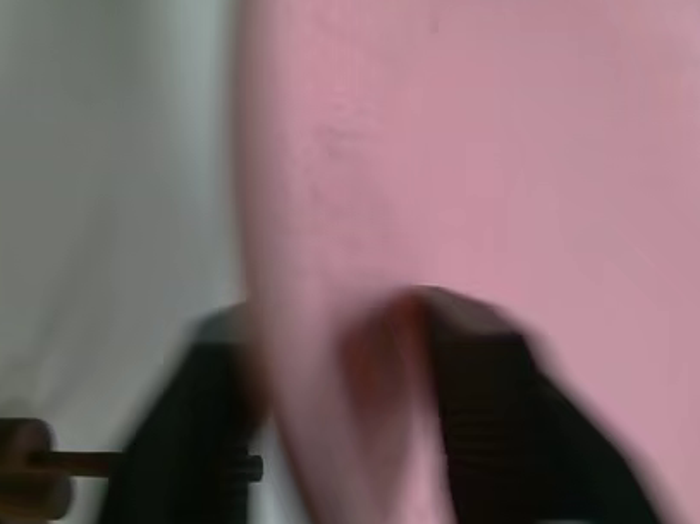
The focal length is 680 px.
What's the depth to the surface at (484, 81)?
5.3 in
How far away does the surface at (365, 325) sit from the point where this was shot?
3.7 in
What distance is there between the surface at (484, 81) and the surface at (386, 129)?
1.3 in
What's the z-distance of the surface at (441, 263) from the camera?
4.5 in
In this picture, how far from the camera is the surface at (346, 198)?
3.9 in
